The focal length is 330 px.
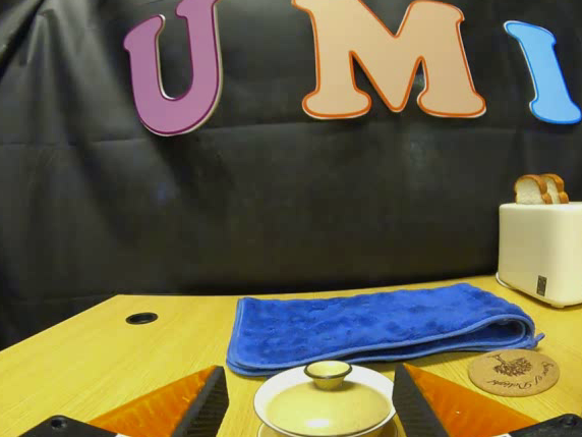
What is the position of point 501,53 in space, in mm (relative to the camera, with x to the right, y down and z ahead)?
(420, -391, 482)

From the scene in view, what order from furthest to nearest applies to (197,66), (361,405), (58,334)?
1. (197,66)
2. (58,334)
3. (361,405)

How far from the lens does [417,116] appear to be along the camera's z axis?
0.503 metres

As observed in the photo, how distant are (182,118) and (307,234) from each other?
1.054ft

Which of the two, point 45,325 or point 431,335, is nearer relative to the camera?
point 431,335

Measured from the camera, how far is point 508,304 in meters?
0.282

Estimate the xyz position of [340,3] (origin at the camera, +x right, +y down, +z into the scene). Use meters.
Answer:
(0.083, -0.453, 0.476)

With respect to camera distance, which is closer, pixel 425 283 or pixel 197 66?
pixel 197 66

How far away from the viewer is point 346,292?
550 millimetres

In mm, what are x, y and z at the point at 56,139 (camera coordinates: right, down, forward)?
(-491, -192, 533)

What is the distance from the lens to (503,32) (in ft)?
1.565

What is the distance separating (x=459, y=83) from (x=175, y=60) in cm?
51.9

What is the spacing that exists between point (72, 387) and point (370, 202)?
1.704ft

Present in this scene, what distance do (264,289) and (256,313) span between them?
0.203m

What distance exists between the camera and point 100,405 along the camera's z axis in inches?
8.02

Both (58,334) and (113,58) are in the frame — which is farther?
(113,58)

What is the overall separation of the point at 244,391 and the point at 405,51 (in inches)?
24.08

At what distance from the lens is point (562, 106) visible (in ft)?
1.556

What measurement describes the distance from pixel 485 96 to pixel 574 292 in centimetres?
42.1

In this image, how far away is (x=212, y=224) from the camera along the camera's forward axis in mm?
574

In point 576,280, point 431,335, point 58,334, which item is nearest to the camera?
point 431,335

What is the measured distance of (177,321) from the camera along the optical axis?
1.477 ft

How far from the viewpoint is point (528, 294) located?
0.385m
